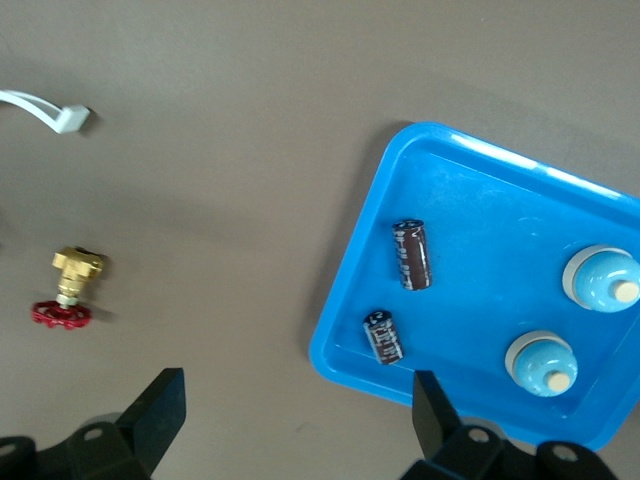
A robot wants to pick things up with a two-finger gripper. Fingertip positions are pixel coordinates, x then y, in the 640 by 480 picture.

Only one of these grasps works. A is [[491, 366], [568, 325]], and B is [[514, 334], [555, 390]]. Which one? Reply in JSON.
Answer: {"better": "B", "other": "slips"}

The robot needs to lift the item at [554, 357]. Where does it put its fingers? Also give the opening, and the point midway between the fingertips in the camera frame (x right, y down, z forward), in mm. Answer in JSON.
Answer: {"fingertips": [[539, 398], [545, 323]], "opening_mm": 86, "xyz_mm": [219, 118, 384]}

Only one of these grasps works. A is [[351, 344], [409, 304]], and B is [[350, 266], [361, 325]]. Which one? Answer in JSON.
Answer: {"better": "A", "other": "finger_hits_object"}

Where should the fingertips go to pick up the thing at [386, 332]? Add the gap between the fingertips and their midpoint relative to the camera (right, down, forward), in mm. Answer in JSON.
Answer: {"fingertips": [[359, 339], [406, 324]], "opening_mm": 51, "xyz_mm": [61, 90, 397]}

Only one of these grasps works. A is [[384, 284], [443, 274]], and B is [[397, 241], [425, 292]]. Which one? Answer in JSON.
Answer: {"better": "A", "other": "finger_hits_object"}

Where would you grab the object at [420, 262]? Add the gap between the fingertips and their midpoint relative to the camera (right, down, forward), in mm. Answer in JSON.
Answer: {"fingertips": [[384, 257], [435, 247]], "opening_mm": 50, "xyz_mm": [83, 8, 372]}

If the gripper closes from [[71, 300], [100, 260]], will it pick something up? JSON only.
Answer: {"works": false, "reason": "finger_hits_object"}

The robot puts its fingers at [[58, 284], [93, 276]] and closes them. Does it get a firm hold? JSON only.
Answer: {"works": false, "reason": "finger_hits_object"}

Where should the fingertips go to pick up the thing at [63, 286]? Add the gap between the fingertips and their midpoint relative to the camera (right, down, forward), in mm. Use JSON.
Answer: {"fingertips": [[58, 280], [97, 296]], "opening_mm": 41, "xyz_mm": [-247, 45, 388]}

